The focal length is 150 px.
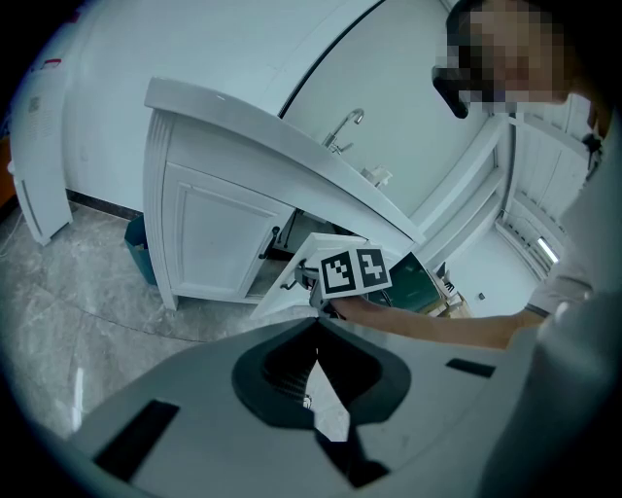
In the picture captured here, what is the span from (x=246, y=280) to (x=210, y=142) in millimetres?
421

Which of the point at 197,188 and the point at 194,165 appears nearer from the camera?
the point at 194,165

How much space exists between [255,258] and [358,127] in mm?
947

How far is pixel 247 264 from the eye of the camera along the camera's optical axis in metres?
0.433

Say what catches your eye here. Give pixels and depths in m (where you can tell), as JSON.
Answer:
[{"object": "sink counter", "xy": [244, 118], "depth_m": 0.162}, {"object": "blue bin", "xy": [137, 248]}, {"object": "curved faucet", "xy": [331, 139], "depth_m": 0.588}]

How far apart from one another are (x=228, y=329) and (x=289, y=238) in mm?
613

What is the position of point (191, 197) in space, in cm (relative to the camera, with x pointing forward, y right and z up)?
(24.6, -25.3, 10.5)

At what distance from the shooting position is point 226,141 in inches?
7.81

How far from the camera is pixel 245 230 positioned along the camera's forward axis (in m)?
0.346

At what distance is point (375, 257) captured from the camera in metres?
0.200

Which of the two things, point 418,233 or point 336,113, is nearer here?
point 418,233

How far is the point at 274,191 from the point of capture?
0.966 ft

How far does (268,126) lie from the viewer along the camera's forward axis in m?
0.183

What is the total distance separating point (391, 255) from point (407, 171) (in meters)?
0.934

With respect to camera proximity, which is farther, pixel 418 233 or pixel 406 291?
pixel 406 291

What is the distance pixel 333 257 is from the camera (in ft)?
0.676

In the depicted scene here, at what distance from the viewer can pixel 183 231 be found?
11.38 inches

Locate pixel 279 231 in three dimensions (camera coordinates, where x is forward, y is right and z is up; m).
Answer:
(0.382, -0.090, 0.044)
